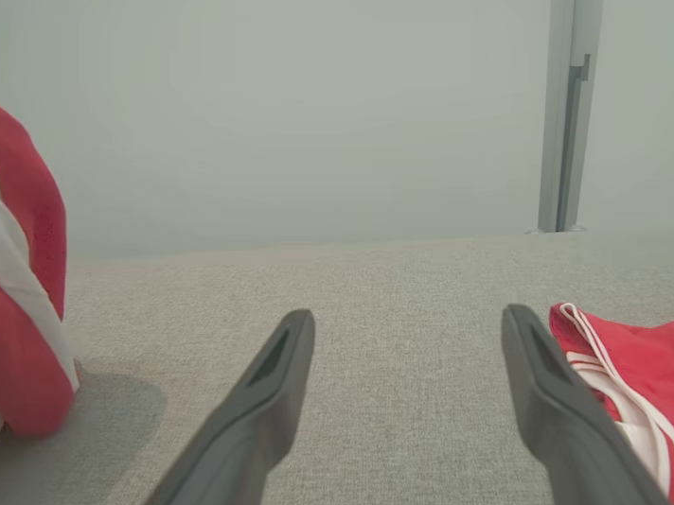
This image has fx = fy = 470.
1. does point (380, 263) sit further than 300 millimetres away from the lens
yep
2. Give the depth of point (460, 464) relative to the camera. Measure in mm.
217 millimetres
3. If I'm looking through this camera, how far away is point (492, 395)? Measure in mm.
253 millimetres
